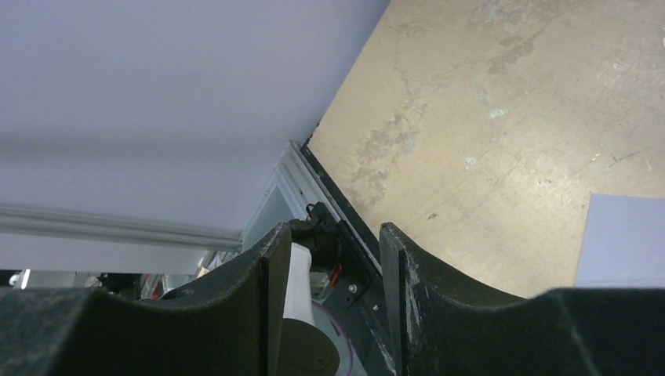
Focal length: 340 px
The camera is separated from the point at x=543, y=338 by 4.6 cm.
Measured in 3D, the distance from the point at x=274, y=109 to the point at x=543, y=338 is 70.5 cm.
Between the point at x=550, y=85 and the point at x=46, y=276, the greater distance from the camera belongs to the point at x=46, y=276.
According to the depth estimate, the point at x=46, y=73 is 50.5 cm from the camera.
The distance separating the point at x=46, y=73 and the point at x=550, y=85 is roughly 69.5 cm.
